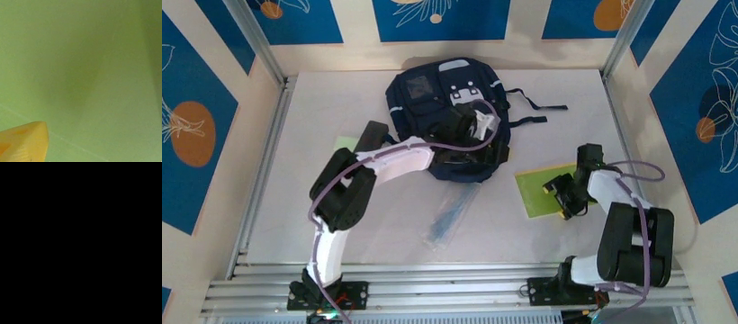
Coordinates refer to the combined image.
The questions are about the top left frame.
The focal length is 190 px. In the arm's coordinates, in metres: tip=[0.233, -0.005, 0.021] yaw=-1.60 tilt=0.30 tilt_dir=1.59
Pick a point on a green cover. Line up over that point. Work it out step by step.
Green cover: pixel (97, 32)
Spot straight below the gripper: (112, 121)
Gap right in the picture ≈ -0.007 m
Gap up in the picture ≈ 0.047 m
Picture right, in the arm's axes = (cos(yaw), sin(yaw)) = (cos(-1.60), sin(-1.60)) = (-0.029, -1.000)
Picture up, in the arm's axes = (-sin(yaw), cos(yaw)) = (1.000, -0.029)
Move = gap right · picture right + gap up · picture up = -0.007 · (-0.029, -1.000) + 0.047 · (1.000, -0.029) = (0.047, 0.006) m
Goal = tip + move = (0.233, -0.005) + (0.047, 0.006) = (0.280, 0.001) m
Length of the move = √(0.047² + 0.006²) = 0.047 m
Lined up before moving (within 0.02 m)? 0.047 ≥ 0.02, so no
